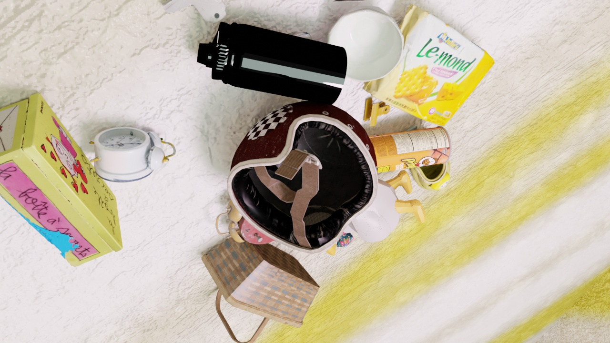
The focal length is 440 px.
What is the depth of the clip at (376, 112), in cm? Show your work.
Opposite edges: (371, 97), (371, 126)
Physical size across the line of sight ≈ 5.5 cm
Apparent size = 126 - 97 = 29 px
Depth = focal length * physical size / apparent size = 440 * 5.5 / 29 = 83.4 cm
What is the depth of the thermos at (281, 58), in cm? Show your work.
Opposite edges: (199, 46), (344, 78)
Physical size across the line of sight ≈ 21.1 cm
Apparent size = sqrt((344 - 199)^2 + (78 - 46)^2) = 148 px
Depth = focal length * physical size / apparent size = 440 * 21.1 / 148 = 62.7 cm
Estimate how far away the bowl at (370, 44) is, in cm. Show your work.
Opposite edges: (350, 11), (385, 76)
Physical size across the line of sight ≈ 11.4 cm
Apparent size = sqrt((385 - 350)^2 + (76 - 11)^2) = 74 px
Depth = focal length * physical size / apparent size = 440 * 11.4 / 74 = 67.8 cm
